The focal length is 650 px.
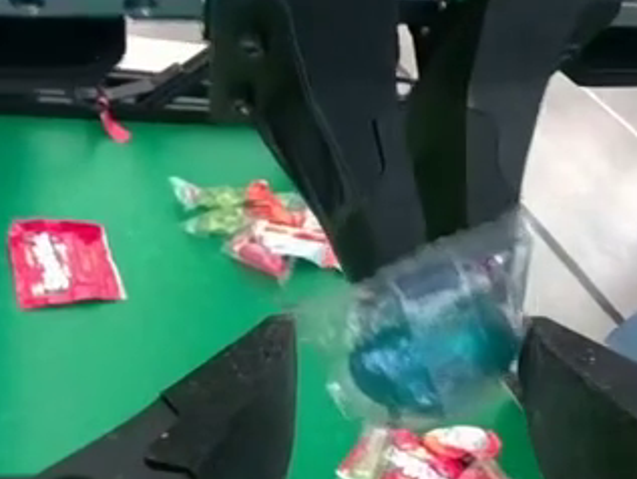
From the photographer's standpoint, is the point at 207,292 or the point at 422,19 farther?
the point at 207,292

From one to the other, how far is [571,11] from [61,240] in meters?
0.47

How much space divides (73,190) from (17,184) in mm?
44

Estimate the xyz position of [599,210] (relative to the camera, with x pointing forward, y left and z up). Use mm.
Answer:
(2964, -1313, 136)

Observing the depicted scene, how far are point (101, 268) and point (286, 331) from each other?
446 mm

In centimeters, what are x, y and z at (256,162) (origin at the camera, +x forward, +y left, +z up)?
(70.7, 6.6, 8.4)

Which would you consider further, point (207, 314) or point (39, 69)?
point (207, 314)

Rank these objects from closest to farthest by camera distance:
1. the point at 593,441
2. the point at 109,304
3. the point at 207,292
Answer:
the point at 593,441 → the point at 109,304 → the point at 207,292

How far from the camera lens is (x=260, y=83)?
0.425 feet

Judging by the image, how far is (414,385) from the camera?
10.2 centimetres

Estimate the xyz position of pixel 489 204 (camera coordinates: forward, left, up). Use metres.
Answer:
(0.120, -0.032, 0.007)

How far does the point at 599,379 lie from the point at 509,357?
0.03 metres

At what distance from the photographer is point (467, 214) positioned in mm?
119

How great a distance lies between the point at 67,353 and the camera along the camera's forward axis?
45.4cm

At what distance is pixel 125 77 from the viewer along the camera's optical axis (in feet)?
2.31

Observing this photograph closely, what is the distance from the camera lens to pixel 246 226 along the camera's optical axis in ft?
2.01

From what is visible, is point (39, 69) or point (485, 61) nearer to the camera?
point (485, 61)

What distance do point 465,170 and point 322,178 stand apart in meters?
0.03

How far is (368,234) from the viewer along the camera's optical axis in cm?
11.5

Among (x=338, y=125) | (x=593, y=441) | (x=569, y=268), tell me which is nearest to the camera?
(x=593, y=441)

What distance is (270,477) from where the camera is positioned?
0.09 m

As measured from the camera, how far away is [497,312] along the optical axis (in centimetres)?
10.4

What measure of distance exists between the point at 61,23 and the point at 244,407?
0.349 feet
